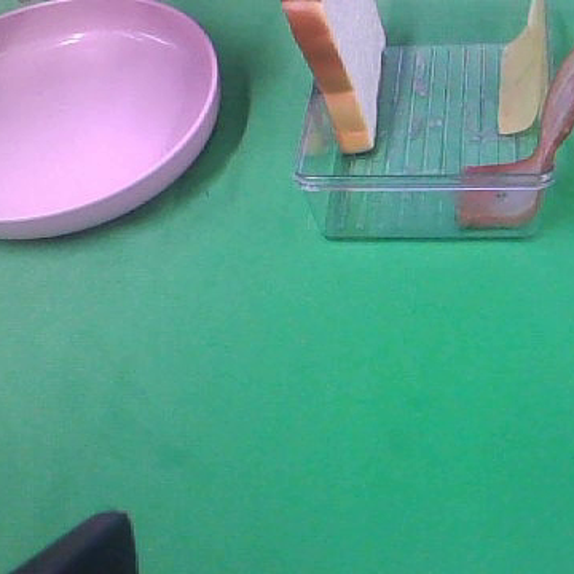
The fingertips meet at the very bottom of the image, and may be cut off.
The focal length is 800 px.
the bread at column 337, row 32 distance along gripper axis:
34.9 centimeters
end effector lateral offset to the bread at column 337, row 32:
Left: 2.7 centimeters
